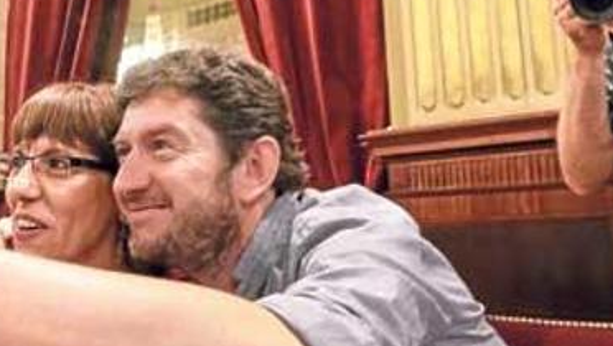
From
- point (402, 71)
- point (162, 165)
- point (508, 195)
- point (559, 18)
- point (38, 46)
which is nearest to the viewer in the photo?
point (162, 165)

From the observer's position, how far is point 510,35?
67.0 inches

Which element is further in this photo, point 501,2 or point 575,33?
point 501,2

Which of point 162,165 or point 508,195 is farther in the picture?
point 508,195

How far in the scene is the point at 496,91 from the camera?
1692mm

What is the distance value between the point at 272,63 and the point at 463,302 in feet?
4.66

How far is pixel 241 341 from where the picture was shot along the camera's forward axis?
0.53 metres

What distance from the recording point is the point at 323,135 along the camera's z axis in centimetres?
204

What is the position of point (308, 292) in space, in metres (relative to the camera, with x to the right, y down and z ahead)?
(0.00, 0.10, 0.64)

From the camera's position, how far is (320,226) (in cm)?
79

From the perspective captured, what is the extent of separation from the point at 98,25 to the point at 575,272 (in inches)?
75.1

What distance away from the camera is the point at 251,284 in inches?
34.3

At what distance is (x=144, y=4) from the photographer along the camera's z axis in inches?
133

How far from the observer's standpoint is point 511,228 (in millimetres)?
1623

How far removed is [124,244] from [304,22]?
110 cm

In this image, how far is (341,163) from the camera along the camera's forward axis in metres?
2.02

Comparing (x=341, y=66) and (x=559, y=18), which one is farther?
(x=341, y=66)

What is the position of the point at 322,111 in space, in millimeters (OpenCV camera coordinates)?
(33, -168, 2037)

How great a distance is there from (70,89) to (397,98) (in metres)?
0.95

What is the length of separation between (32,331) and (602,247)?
1.31 meters

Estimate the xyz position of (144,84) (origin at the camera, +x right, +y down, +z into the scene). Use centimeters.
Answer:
(-23, -12, 100)

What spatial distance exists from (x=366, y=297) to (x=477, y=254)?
41.5 inches

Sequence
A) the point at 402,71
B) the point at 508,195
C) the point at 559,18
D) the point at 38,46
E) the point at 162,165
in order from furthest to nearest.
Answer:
the point at 38,46
the point at 402,71
the point at 508,195
the point at 559,18
the point at 162,165
